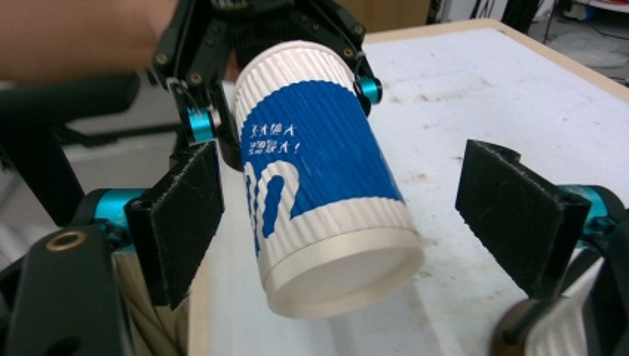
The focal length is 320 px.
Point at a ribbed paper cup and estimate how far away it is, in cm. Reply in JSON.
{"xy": [338, 252], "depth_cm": 9.2}
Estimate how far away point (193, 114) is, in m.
0.155
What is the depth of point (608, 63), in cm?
180.6
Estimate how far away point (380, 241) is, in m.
0.094
